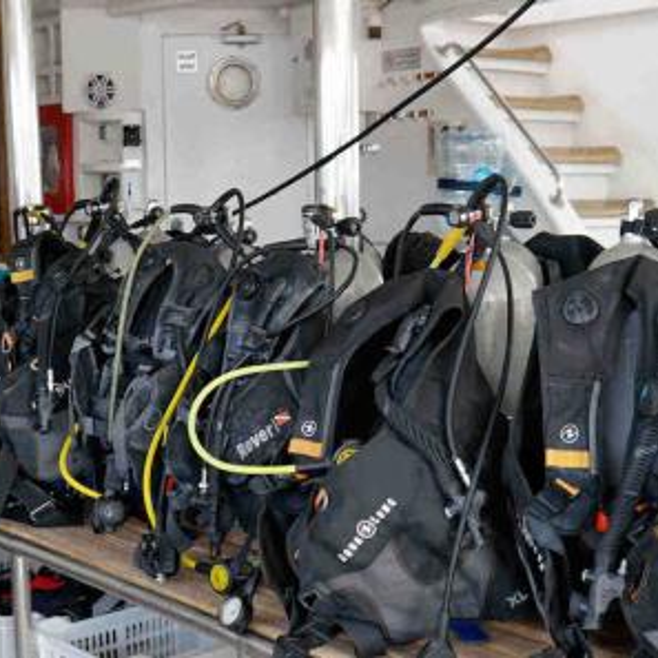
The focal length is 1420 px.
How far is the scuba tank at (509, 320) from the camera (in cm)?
226.0
